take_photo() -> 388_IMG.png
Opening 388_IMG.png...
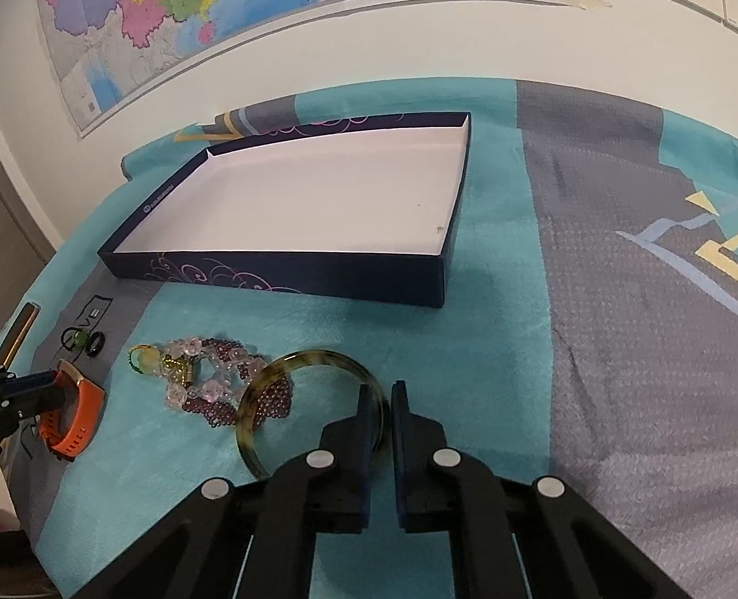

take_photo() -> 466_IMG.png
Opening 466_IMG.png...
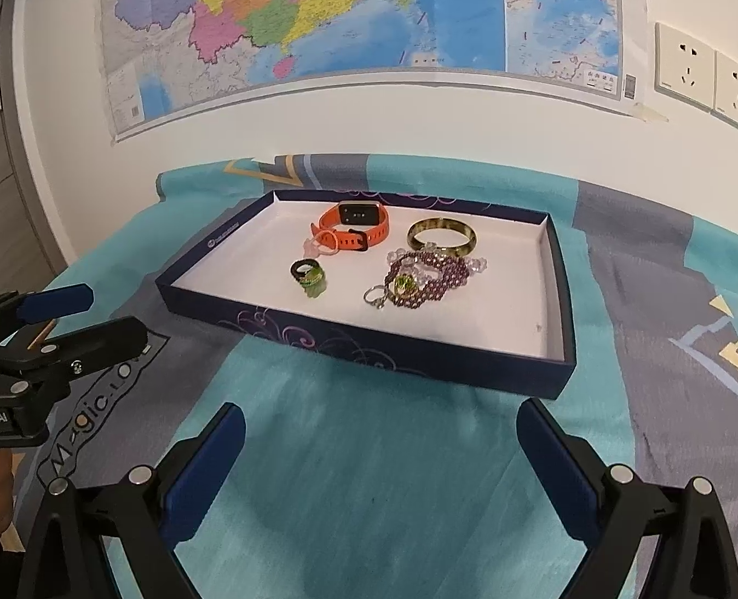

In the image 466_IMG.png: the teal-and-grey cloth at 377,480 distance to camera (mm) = 140
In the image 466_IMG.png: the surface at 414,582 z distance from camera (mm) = 99
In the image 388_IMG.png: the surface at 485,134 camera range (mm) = 259
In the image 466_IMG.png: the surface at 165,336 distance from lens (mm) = 229
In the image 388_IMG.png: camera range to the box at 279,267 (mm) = 165
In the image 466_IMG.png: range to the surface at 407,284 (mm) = 238
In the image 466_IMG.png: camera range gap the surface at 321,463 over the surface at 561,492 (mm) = 80
